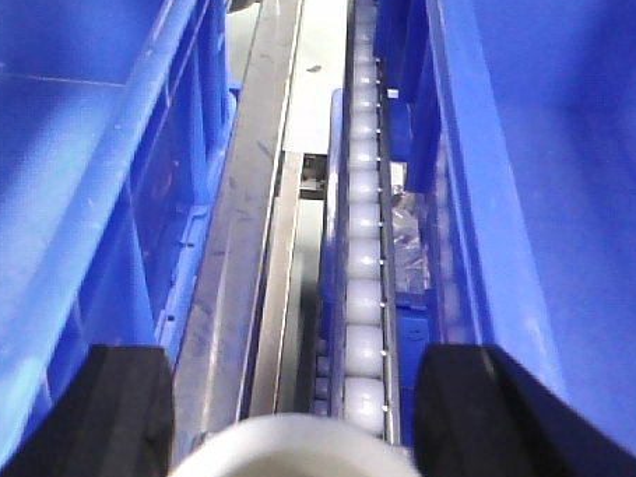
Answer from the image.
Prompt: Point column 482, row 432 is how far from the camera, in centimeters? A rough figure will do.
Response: 9 cm

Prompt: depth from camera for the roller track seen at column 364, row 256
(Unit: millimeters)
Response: 464 mm

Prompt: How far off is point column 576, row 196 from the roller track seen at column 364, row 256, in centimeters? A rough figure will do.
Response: 16 cm

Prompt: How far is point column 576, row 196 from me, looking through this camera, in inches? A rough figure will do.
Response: 19 in

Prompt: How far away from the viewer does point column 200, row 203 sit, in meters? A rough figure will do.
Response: 0.49 m

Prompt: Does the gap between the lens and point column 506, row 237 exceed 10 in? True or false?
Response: false

